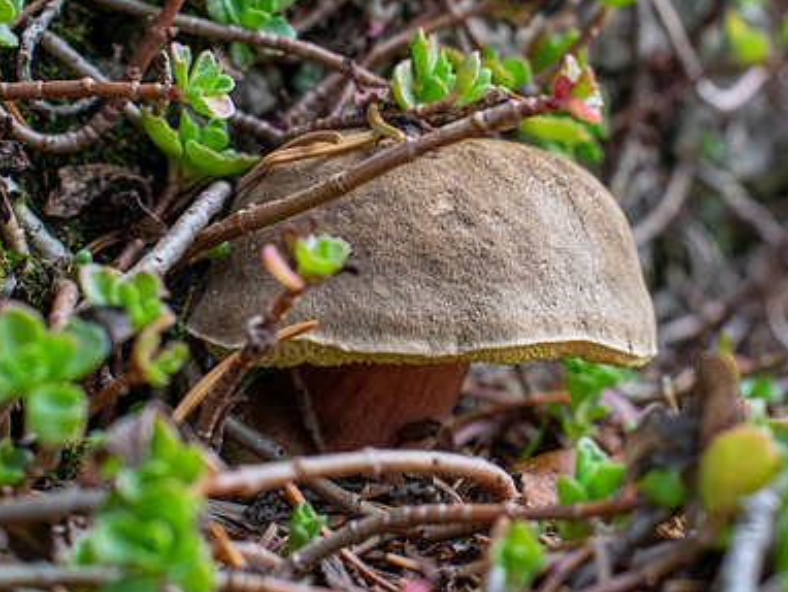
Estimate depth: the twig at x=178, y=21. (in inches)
10.6

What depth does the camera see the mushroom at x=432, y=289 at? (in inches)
9.4

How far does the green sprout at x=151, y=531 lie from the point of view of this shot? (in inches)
7.2

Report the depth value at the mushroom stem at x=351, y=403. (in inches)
10.5

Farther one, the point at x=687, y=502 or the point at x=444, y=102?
point at x=444, y=102

